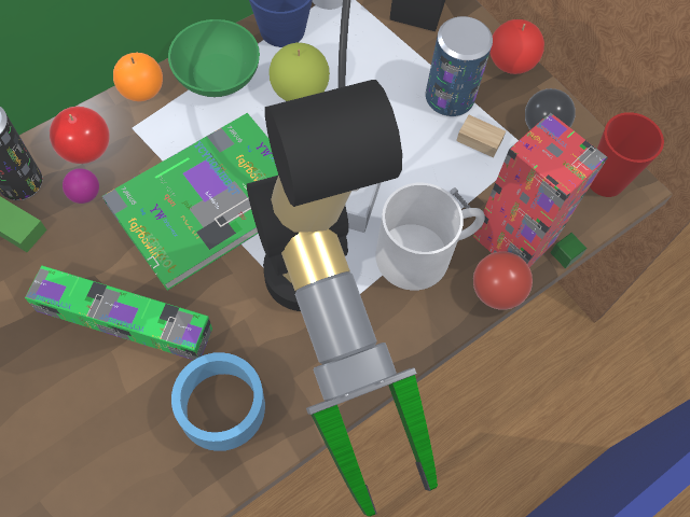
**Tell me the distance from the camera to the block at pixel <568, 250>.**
Around 93.3 centimeters.

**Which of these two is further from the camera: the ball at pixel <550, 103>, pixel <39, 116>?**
Pixel <39, 116>.

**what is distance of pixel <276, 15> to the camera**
Around 100.4 centimeters.

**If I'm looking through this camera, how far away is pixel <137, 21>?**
Around 134.3 centimeters.

